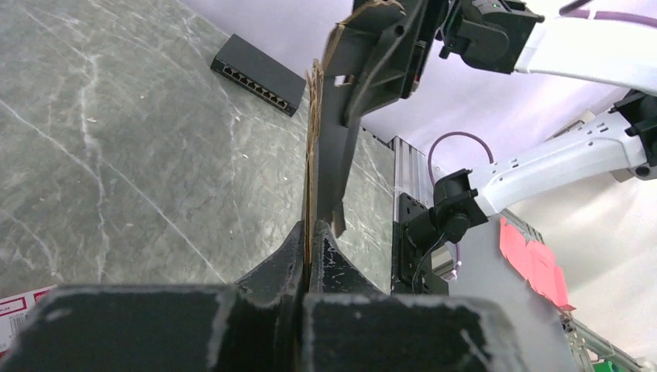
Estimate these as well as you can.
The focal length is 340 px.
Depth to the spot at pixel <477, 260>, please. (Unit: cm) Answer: About 69.8 centimetres.
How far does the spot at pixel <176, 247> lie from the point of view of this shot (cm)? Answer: I'd say 35.5 centimetres.
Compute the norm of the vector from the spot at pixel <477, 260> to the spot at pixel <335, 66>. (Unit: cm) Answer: ~61.2 centimetres
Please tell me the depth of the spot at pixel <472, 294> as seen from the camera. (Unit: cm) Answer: The camera is 61.8 centimetres from the spot at pixel <472, 294>.
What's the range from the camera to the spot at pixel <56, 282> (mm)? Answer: I'd say 280 millimetres.
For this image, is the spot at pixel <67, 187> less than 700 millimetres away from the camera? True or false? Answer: true
